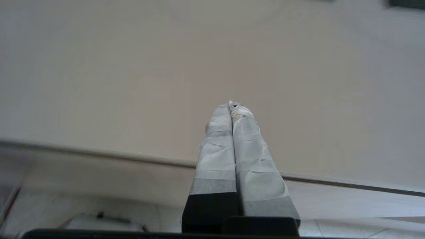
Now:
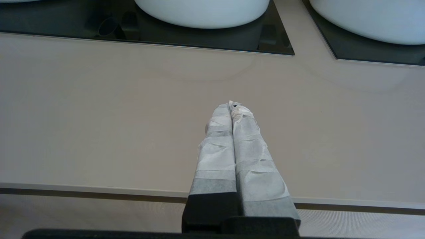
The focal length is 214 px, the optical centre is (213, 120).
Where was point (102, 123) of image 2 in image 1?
[102, 76]
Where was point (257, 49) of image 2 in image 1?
out of view
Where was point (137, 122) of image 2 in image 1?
[142, 77]
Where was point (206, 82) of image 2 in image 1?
[222, 31]
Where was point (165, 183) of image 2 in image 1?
[172, 149]
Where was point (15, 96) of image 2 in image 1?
[3, 39]
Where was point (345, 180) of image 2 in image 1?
[373, 158]
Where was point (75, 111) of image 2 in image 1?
[72, 61]
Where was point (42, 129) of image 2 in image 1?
[37, 81]
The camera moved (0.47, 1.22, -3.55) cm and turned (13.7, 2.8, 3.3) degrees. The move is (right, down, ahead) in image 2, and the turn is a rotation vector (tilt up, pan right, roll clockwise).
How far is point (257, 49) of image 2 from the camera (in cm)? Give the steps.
Match in image 1: out of view, so can't triangulate
Depth by eye ≈ 40.1 cm
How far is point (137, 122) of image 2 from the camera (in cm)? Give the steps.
Match in image 1: (142, 77)
Lens distortion: small
With the camera's turn undone = (142, 77) rotated by (-13.7, -2.8, -3.3) degrees = (131, 133)
Parallax in y = 133 − 122 = 11 px
Pixels from centre = 133 − 120 = 13 px
Depth = (focal length × move down − pixels from centre × move ahead) ÷ parallax = (214 × 1.22 − 13 × (-3.55)) ÷ 11 = (261.08 − (-46.15)) ÷ 11 = 307.23 ÷ 11 = 27.9 cm
